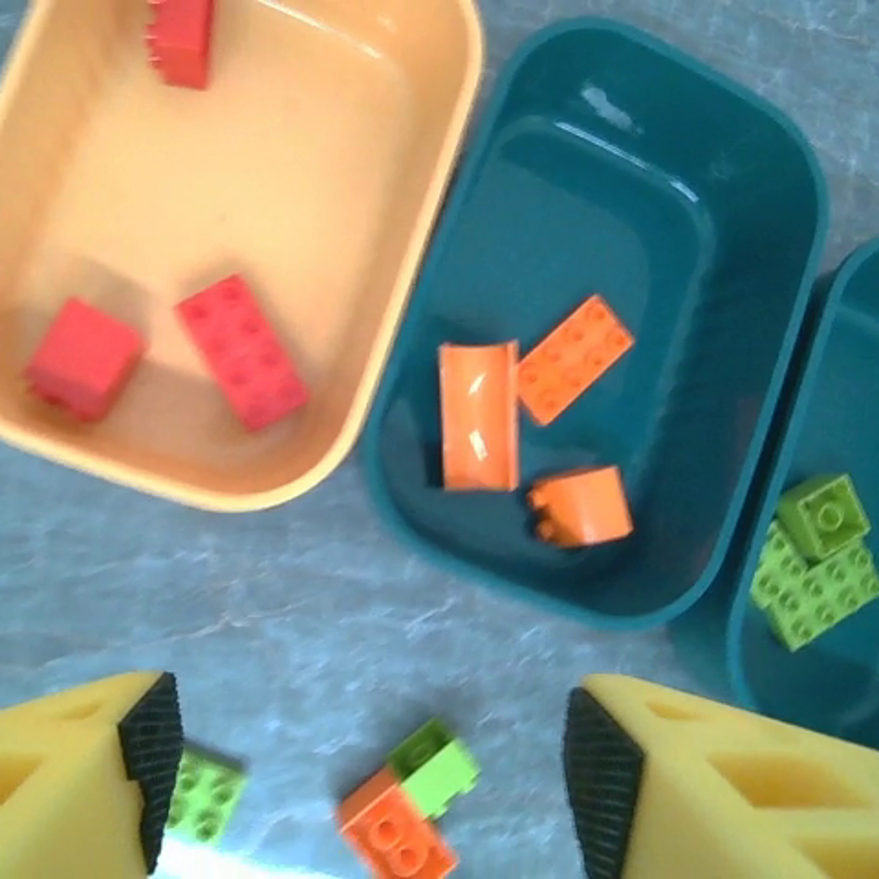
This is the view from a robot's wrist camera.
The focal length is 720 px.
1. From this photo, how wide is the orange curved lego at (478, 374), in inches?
~1.3 in.
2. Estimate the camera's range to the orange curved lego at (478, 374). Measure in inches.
~12.6 in.
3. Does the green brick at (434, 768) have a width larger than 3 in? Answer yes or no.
No.
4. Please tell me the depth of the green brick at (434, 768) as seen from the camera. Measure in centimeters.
~30.9 cm.
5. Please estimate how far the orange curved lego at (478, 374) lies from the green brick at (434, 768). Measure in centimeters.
~17.2 cm.
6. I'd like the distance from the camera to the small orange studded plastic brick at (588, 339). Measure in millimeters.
~352 mm.
